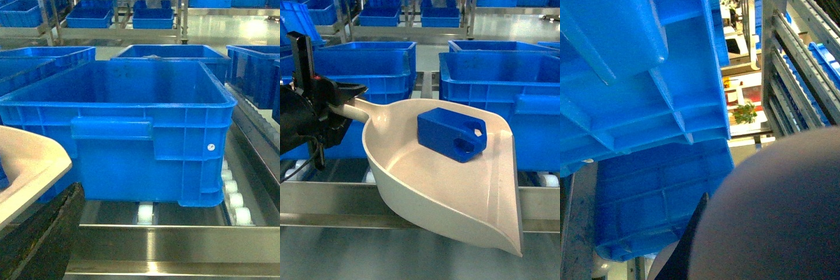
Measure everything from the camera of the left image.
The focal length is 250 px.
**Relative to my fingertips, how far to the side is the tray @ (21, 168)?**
left by 19.4 centimetres

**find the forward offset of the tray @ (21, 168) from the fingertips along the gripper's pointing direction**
about 17.7 centimetres

